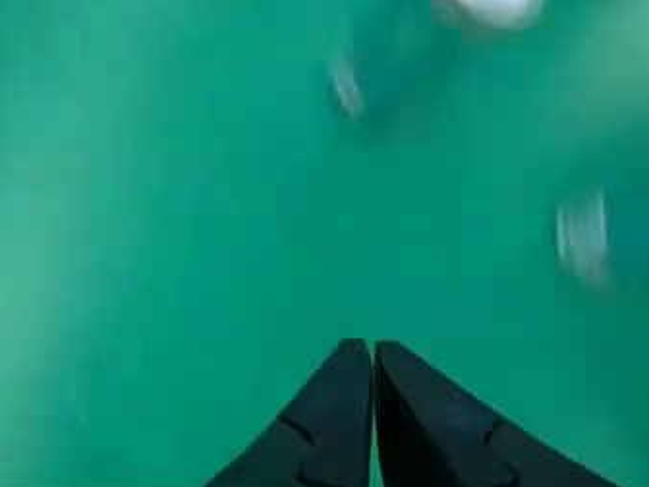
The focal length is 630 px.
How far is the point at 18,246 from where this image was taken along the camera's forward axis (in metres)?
0.30

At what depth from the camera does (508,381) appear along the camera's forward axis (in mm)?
383

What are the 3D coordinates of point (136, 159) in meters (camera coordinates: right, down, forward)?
(-0.100, -0.044, 0.330)

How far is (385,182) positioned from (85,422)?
0.21 meters

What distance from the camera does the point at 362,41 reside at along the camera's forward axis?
0.40 m

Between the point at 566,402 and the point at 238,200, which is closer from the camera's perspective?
the point at 238,200

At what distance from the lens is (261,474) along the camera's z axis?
6.2 centimetres

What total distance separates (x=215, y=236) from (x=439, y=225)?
0.466 ft

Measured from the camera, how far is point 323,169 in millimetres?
371

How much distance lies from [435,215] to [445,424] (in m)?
0.33

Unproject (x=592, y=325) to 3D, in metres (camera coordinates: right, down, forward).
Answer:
(0.178, 0.055, 0.417)

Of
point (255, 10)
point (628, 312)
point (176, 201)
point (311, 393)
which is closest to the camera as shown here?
point (311, 393)

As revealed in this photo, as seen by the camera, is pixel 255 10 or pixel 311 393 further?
pixel 255 10

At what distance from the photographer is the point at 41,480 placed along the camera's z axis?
0.28m

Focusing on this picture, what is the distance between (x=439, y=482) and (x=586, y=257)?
0.39 m

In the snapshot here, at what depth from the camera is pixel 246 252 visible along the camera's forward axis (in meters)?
0.34

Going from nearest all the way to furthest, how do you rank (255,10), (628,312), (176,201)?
1. (176,201)
2. (255,10)
3. (628,312)

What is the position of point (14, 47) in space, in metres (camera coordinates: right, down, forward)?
(-0.160, -0.101, 0.320)

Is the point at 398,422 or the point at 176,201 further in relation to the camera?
the point at 176,201

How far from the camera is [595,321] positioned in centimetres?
42.0

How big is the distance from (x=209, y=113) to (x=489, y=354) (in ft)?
0.72

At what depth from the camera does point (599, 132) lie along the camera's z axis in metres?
0.46

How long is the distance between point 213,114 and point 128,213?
0.248 ft
